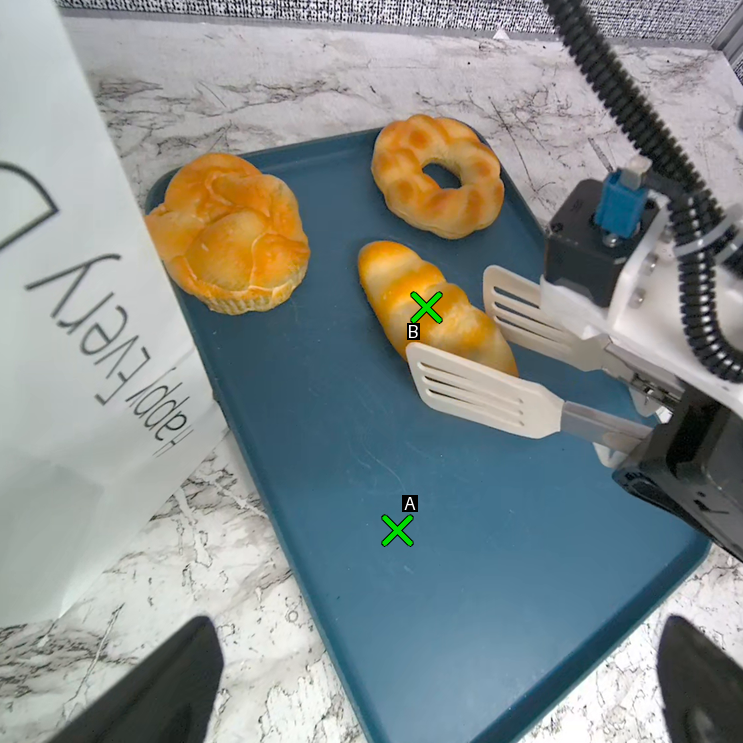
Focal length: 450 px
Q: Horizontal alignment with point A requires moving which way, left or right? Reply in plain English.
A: Aligning the TCP with point A requires a shift to the left.
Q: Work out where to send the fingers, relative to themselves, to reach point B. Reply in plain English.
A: In gripper coordinates, the offset from the fingertips to point B is 0.1cm to the left, 0.4cm up and 20.6cm forward.
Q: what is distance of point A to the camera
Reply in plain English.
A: In this image, the depth of point A is roughly 26.5cm.
